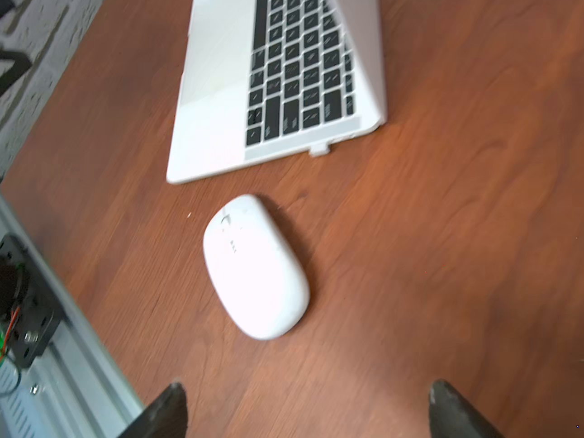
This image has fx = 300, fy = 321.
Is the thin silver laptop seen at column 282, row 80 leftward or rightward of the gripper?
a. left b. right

a

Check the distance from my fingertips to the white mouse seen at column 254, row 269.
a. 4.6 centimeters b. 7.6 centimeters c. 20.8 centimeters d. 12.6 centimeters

d

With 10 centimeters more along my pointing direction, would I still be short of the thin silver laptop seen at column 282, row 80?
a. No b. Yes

b

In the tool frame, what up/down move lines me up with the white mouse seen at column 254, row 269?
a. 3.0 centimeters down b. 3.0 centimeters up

a

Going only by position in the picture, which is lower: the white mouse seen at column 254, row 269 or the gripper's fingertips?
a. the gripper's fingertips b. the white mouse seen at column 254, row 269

a

